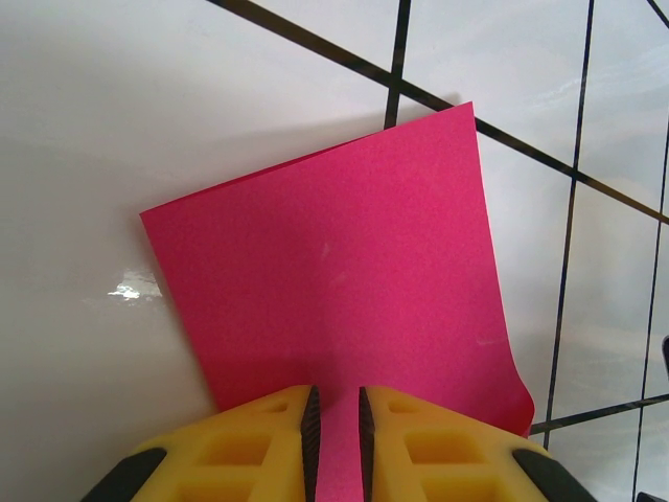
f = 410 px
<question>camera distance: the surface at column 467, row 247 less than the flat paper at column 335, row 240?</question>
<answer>no</answer>
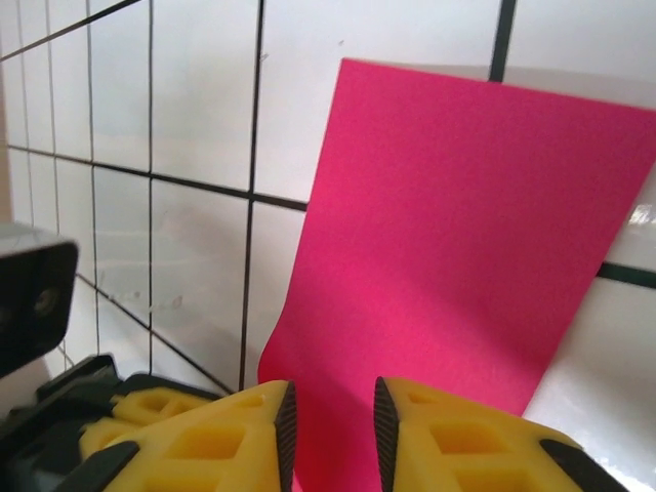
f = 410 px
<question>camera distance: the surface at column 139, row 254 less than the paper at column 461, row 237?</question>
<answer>no</answer>
